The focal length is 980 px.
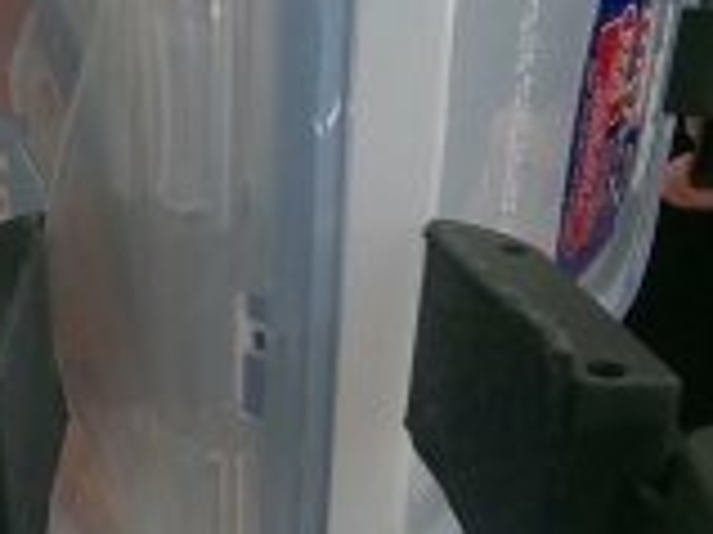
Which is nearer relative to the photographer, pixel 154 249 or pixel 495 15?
pixel 154 249

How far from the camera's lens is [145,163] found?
105 millimetres

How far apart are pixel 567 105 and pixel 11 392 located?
0.14 metres

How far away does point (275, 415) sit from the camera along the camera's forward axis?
0.11m

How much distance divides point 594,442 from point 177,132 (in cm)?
5.1

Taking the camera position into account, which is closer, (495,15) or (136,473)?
(136,473)

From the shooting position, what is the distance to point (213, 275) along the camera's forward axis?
106 mm

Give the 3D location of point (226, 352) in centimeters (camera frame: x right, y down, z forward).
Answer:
(-1.5, 1.0, 10.9)

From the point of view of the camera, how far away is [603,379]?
8.4 cm

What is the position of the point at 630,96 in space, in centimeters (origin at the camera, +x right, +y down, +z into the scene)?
(5.9, -3.7, 23.4)

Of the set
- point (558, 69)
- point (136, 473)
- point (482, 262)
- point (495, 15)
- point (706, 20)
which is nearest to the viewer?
point (482, 262)

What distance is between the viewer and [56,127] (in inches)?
4.61

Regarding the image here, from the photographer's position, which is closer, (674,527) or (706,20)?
(674,527)

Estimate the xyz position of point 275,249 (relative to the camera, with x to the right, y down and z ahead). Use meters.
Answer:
(-0.009, -0.002, 0.101)

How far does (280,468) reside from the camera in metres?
0.11

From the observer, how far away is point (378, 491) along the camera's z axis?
0.14 meters

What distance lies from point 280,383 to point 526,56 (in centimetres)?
9.4

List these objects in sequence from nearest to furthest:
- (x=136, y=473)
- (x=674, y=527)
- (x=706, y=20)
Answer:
1. (x=674, y=527)
2. (x=136, y=473)
3. (x=706, y=20)

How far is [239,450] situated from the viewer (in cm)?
11.3

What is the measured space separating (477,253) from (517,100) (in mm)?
78

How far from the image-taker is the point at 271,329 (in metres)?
0.10
